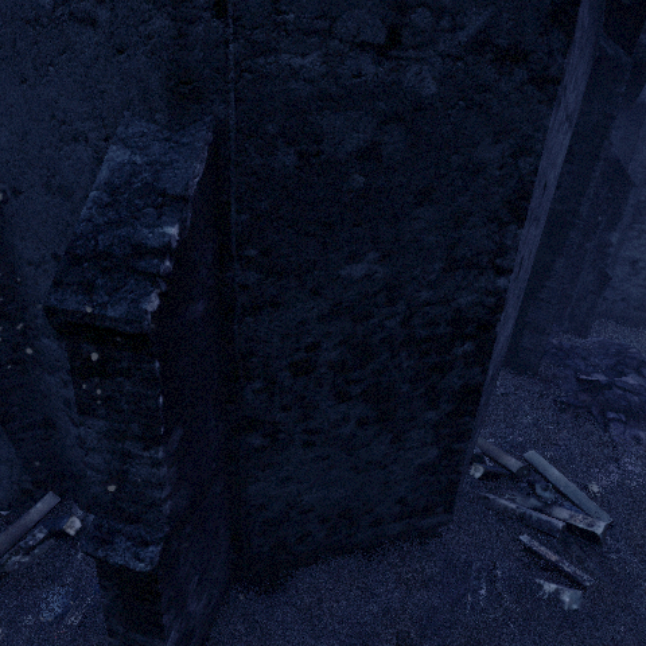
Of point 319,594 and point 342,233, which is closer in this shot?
point 342,233

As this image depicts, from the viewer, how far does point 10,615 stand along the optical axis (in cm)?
441

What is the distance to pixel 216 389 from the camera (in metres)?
3.73

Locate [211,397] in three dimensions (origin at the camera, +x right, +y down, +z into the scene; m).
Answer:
(-0.95, 0.65, 3.66)

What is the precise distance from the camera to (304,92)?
330 centimetres

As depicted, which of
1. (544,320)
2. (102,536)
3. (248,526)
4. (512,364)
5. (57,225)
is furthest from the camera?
(512,364)

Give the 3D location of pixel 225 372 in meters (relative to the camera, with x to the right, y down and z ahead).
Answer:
(-0.88, 0.46, 3.87)

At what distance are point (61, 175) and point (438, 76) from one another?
3.27 meters

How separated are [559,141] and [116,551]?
666cm

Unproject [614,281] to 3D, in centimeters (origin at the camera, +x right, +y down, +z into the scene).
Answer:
(982, -132, 1453)

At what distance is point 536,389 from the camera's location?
395 inches

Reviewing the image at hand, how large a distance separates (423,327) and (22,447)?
17.0ft

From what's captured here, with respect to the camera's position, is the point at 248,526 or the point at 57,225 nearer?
the point at 57,225

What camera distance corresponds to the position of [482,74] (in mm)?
3701

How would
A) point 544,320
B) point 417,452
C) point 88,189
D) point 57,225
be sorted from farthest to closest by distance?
point 544,320 > point 417,452 > point 57,225 > point 88,189

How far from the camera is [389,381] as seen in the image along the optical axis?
454 centimetres

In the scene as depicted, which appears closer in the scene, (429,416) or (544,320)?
(429,416)

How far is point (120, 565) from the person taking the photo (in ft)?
9.98

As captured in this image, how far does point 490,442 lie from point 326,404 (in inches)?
186

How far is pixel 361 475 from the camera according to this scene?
16.1 ft

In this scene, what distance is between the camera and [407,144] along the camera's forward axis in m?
3.69

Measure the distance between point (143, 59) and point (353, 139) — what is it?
155cm

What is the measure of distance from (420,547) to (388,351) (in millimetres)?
3069
